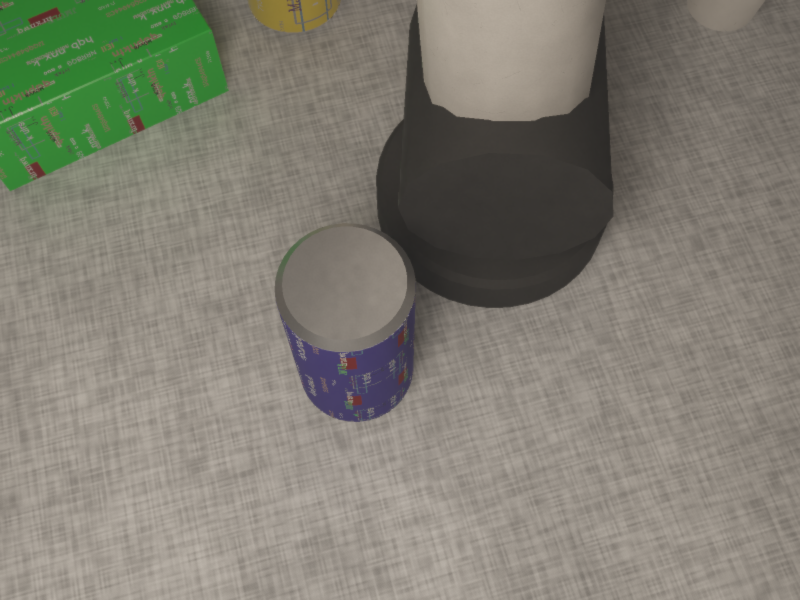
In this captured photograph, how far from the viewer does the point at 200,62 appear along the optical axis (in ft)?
1.876

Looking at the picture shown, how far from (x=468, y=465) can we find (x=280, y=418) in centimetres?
11.0

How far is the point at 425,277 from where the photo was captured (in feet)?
1.749

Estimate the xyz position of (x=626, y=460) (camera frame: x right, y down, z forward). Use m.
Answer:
(0.127, 0.090, 0.507)

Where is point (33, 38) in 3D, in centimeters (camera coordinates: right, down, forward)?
(-22.4, -16.0, 55.1)

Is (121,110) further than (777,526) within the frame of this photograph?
Yes

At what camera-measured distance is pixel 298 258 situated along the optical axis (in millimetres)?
422

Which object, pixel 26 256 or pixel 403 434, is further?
pixel 26 256

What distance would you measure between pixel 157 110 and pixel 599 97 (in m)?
0.293

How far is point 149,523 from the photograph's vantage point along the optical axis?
19.42 inches

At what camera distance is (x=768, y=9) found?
63.7 cm

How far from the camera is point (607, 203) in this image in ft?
1.462

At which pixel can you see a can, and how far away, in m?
[349, 319], 0.410 m

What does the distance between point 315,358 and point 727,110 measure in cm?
34.9

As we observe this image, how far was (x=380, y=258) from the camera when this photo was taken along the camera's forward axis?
1.385ft

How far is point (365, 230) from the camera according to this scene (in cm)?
42.8

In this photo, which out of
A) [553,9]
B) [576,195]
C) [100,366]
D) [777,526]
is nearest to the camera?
[553,9]

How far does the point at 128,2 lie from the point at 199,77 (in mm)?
61
